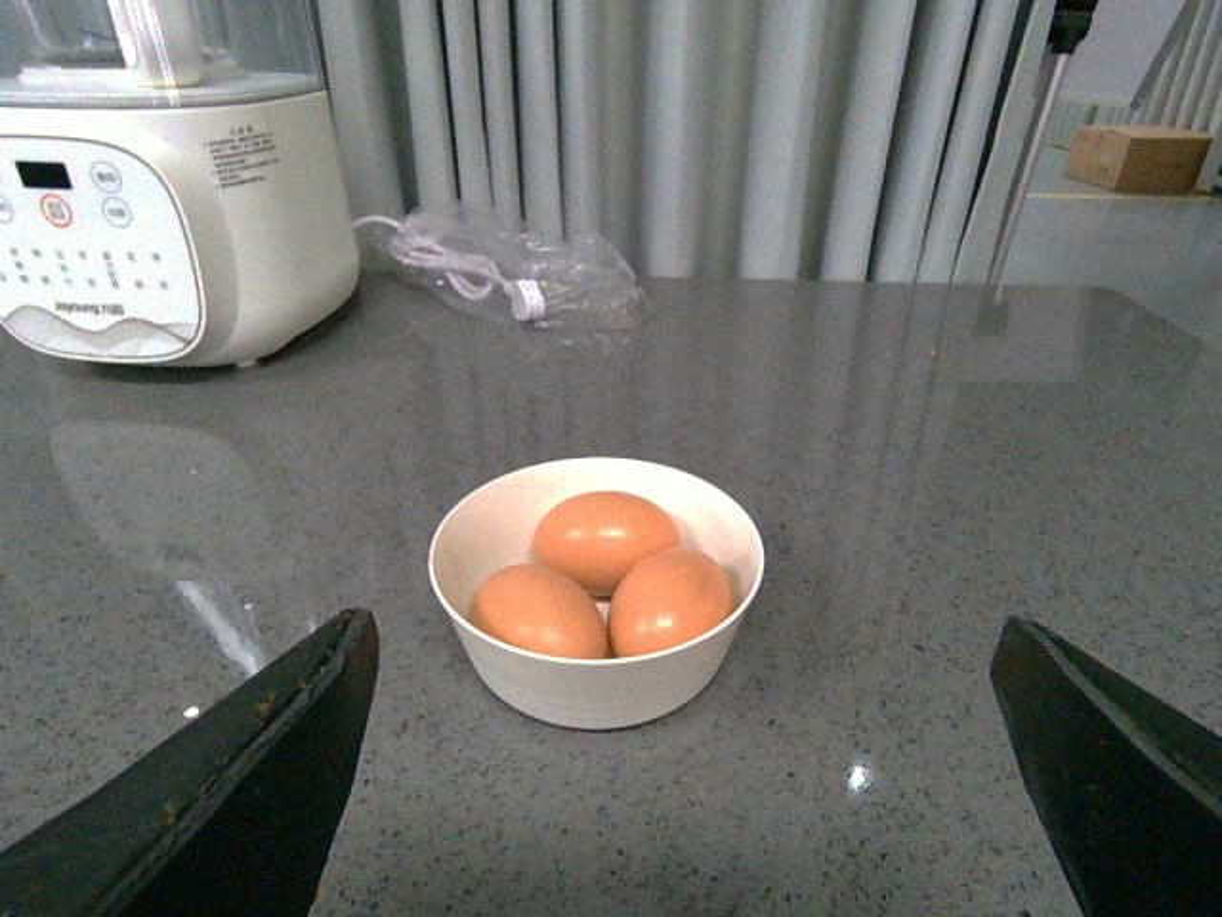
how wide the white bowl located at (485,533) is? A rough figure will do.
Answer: 0.12 meters
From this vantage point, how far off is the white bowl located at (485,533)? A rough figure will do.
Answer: 0.30 meters
